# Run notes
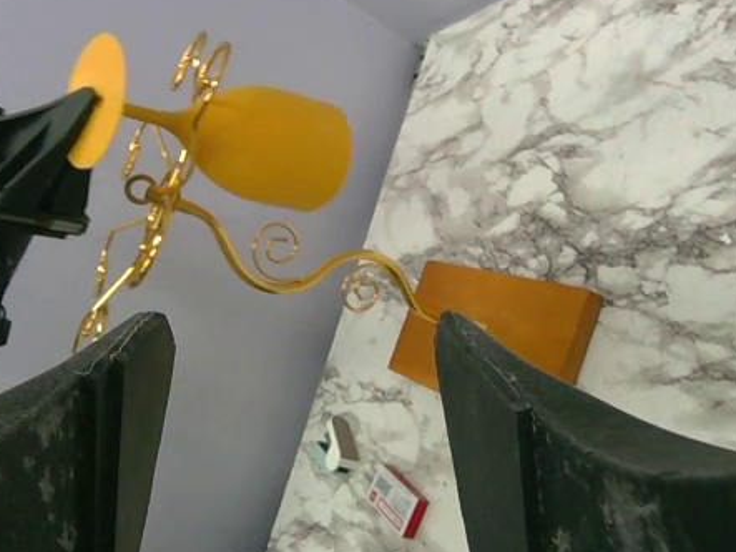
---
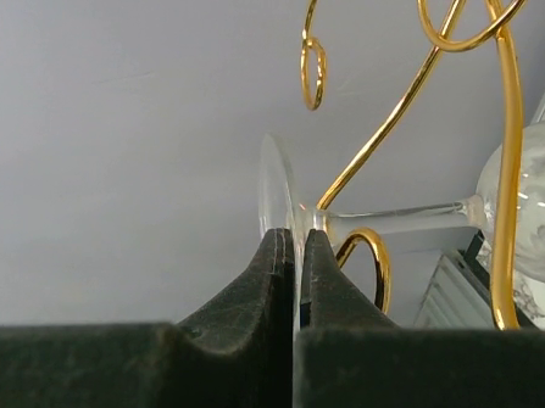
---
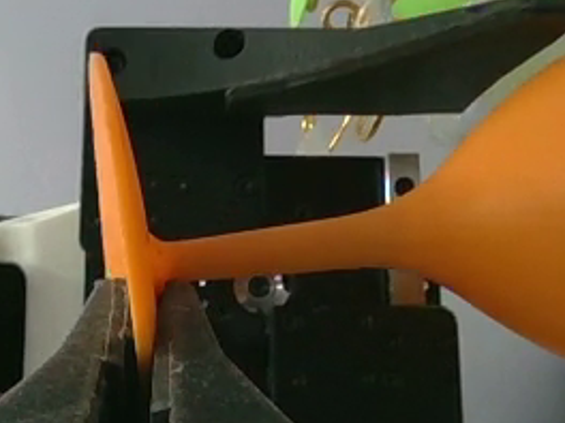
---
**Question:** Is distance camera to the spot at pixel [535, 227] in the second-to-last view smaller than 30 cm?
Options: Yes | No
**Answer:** Yes

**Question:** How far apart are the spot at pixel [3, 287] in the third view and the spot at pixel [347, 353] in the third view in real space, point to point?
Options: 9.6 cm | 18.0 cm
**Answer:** 9.6 cm

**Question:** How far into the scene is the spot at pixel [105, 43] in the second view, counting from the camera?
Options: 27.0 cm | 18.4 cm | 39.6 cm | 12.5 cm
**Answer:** 39.6 cm

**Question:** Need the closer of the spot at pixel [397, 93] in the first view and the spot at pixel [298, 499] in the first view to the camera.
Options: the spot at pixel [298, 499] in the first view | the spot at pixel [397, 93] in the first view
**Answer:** the spot at pixel [298, 499] in the first view

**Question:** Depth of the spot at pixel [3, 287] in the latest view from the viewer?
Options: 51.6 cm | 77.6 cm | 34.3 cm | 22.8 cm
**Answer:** 22.8 cm

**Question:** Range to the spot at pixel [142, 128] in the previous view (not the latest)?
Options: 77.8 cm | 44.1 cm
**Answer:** 44.1 cm

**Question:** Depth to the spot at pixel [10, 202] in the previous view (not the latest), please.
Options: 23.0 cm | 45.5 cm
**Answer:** 45.5 cm

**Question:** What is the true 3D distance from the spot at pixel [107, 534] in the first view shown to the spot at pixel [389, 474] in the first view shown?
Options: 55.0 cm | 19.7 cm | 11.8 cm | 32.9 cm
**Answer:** 55.0 cm

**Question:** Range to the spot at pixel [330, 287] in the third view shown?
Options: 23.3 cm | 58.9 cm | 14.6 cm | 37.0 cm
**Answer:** 23.3 cm

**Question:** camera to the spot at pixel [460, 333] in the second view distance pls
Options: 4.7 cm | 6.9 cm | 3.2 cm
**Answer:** 3.2 cm

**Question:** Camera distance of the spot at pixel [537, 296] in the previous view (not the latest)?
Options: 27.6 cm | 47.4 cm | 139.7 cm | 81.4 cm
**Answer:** 47.4 cm

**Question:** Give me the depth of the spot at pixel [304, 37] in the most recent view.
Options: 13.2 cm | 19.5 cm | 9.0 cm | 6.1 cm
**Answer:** 19.5 cm

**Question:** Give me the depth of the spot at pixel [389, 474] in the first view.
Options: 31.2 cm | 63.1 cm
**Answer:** 63.1 cm

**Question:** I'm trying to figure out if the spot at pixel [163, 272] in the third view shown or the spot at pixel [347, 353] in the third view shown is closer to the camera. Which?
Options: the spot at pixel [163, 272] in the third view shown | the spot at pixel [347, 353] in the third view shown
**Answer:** the spot at pixel [163, 272] in the third view shown

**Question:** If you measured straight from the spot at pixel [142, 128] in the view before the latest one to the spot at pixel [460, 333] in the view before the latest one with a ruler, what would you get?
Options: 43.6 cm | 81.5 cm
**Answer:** 43.6 cm

